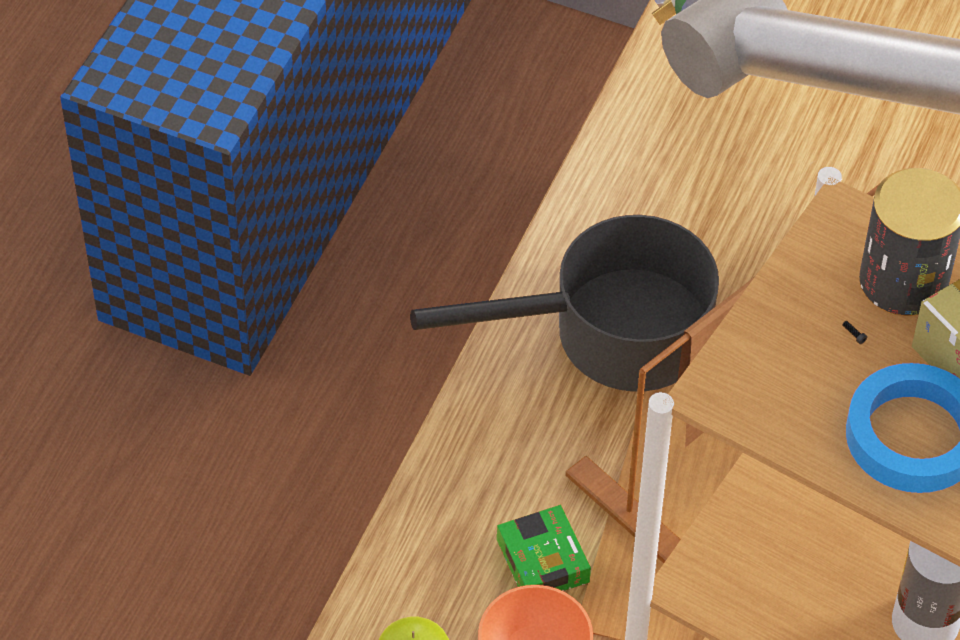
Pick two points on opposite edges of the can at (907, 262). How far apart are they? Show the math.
Physical span ≈ 12.5 cm
Opposite edges: (898, 314), (926, 169)
Span in the image = √((926 − 898)² + (314 − 169)²) = 148 px
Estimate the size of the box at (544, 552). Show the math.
Physical span ≈ 7.6 cm
Opposite edges: (508, 565), (578, 542)
Span in the image = √((578 − 508)² + (565 − 542)²) = 74 px
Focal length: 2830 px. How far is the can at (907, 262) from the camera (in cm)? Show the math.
Distance from the camera = focal length × physical span ÷ span in the image = 2830 × 12.5 ÷ 148 = 239.0 cm
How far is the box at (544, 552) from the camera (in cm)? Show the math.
Distance from the camera = focal length × physical span ÷ span in the image = 2830 × 7.6 ÷ 74 = 290.6 cm
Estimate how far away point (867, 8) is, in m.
3.37
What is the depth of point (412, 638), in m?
2.77
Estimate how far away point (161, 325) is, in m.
3.86
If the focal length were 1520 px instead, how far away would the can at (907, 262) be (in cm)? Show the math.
Distance from the camera = focal length × physical span ÷ span in the image = 1520 × 12.5 ÷ 148 = 128.4 cm
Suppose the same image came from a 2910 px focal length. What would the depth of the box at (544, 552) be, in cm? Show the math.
Distance from the camera = focal length × physical span ÷ span in the image = 2910 × 7.6 ÷ 74 = 298.9 cm
